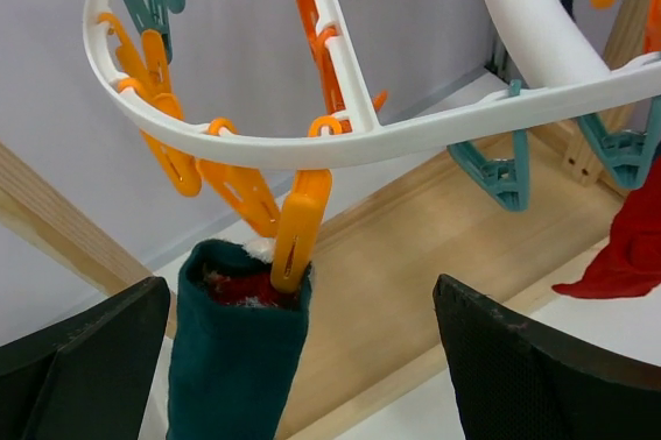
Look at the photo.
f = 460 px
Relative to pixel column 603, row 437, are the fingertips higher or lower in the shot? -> Higher.
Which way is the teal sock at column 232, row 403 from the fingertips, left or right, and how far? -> Left 2.8 centimetres.
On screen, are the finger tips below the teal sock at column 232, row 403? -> No.
